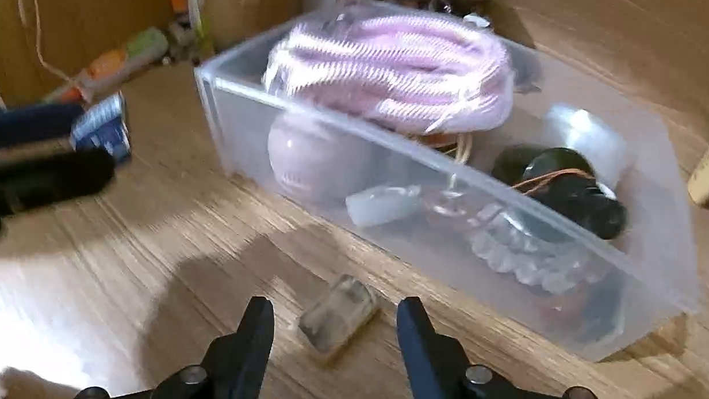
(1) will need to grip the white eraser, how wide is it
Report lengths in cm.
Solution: ~2.6 centimeters.
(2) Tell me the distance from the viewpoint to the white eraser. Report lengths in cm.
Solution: ~15.6 centimeters.
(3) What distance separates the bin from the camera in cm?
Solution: ~11.9 centimeters.
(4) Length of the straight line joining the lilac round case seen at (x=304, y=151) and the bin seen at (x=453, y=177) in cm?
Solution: ~7.3 centimeters.
